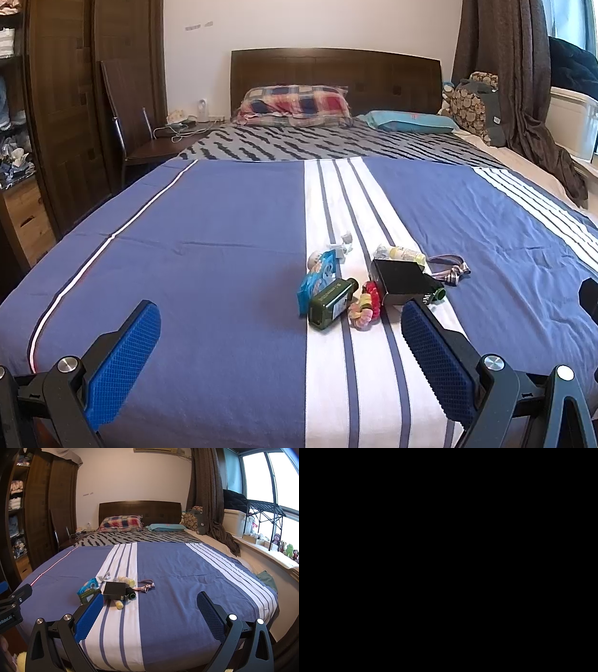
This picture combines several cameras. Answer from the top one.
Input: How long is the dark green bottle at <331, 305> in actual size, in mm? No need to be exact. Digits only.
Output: 80
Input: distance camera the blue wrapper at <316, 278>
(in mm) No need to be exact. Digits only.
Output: 367
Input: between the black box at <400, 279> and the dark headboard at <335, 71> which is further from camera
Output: dark headboard
